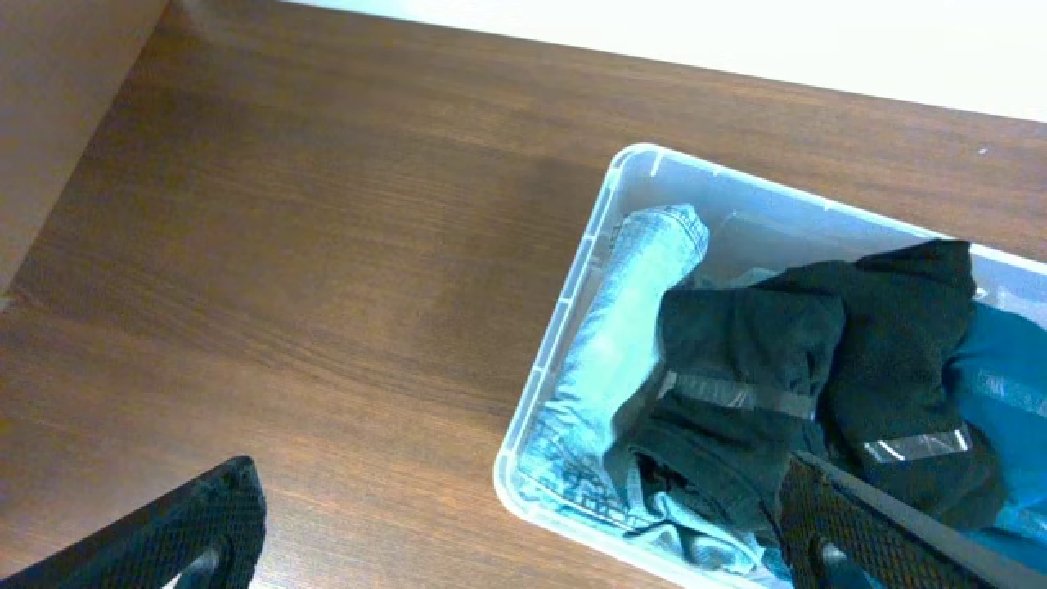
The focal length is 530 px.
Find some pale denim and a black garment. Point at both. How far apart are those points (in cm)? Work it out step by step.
Pale denim: at (579, 473), depth: about 33.7 cm
Black garment: at (750, 337), depth: about 33.9 cm
Gap across the image: about 13.9 cm
Depth gap = 33.9 - 33.7 = 0.2 cm
Straight-line distance = sqrt(gap across the image^2 + depth gap^2) = sqrt(13.9^2 + 0.2^2) = 13.9 cm
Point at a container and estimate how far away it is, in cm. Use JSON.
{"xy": [779, 228], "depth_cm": 41.1}
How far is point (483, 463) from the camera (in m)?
0.461
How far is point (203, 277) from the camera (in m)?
0.528
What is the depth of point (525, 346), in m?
0.491
